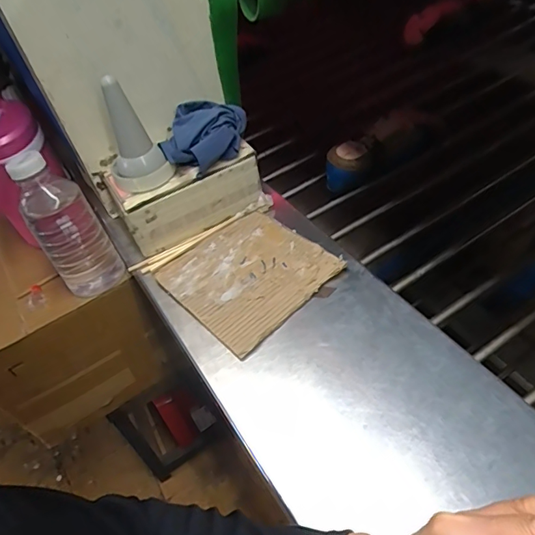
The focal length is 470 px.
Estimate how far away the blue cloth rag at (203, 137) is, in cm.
62.5
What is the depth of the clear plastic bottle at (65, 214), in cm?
68.6
